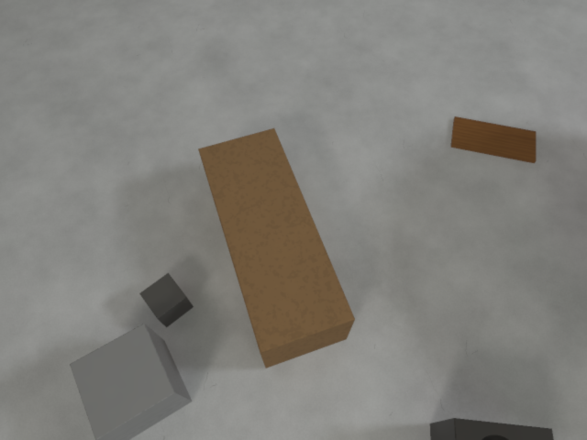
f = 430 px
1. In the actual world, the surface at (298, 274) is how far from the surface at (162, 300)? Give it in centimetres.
10 centimeters
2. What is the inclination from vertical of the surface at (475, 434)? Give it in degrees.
90 deg
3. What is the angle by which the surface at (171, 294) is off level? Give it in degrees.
0 deg
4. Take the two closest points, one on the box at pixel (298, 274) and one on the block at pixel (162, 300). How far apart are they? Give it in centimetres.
4 centimeters
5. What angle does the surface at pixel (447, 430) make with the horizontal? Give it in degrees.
90 deg
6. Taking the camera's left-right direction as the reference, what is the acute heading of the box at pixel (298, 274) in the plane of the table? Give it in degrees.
71 deg
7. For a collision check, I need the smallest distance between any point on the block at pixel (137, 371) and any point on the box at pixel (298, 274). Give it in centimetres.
5 centimeters
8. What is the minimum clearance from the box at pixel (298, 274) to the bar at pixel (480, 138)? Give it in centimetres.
16 centimeters
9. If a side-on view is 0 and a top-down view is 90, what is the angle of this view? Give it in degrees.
62 deg
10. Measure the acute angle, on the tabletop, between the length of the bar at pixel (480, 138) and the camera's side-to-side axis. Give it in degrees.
15 deg
